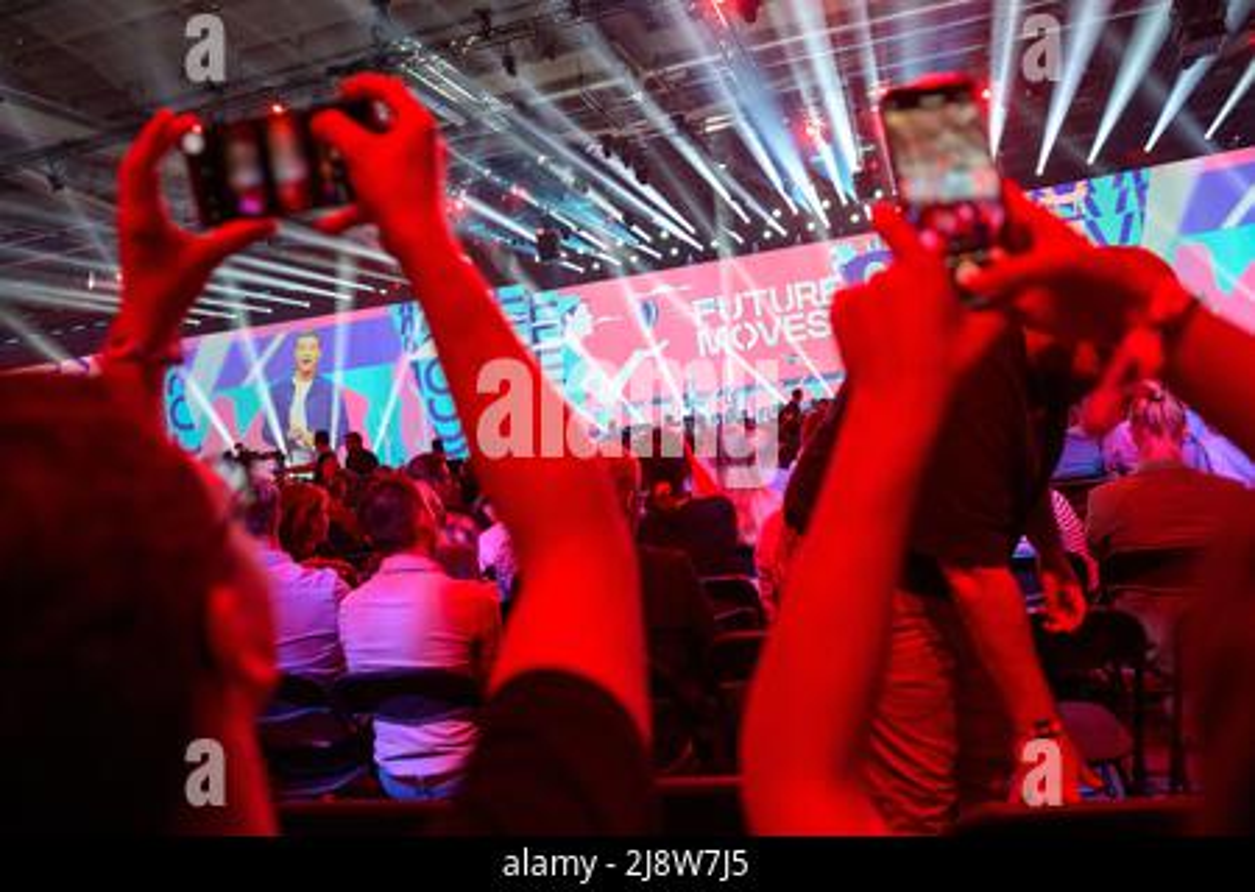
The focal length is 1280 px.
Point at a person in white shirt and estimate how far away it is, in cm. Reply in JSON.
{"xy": [416, 634], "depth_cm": 355.7}
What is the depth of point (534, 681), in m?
1.145
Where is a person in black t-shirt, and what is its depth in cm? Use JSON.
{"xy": [963, 592], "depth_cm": 220.0}
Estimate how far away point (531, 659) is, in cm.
116.7
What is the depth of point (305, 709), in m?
3.569
